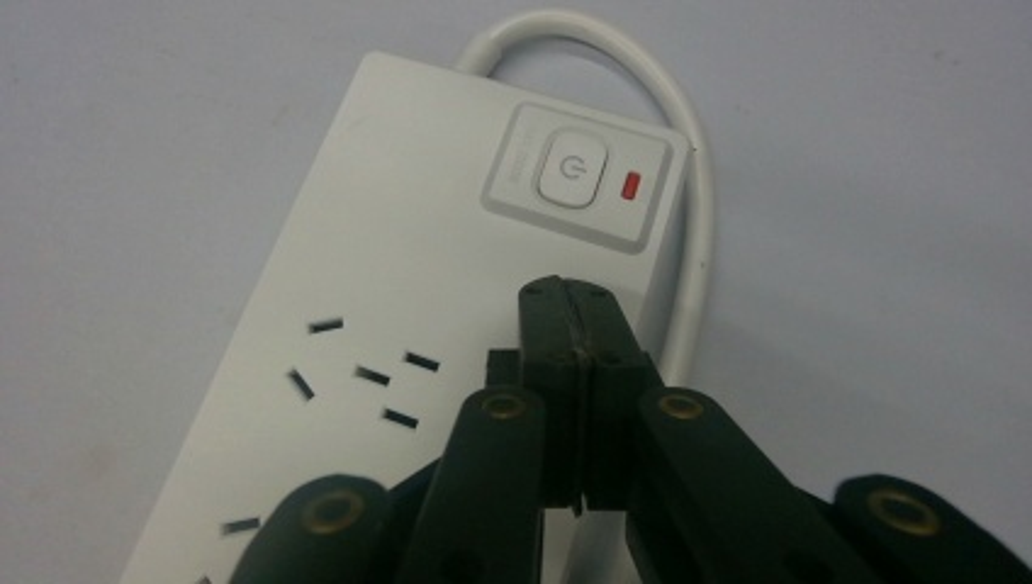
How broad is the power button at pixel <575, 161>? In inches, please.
0.5 inches

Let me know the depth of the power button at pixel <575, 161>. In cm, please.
12.0 centimetres

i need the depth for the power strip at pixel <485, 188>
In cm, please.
12.2 centimetres

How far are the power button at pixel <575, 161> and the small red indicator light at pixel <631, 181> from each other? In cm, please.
1.3 centimetres

